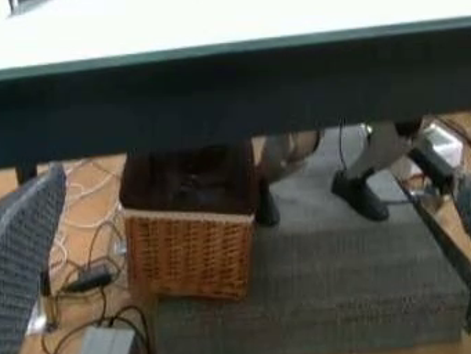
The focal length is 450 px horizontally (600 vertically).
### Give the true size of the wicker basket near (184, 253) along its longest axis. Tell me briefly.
Roughly 0.296 meters.

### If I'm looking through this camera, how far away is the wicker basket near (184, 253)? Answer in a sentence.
It's roughly 1.076 meters from the lens.

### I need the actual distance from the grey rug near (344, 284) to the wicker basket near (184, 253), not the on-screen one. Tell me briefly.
Roughly 0.415 meters.

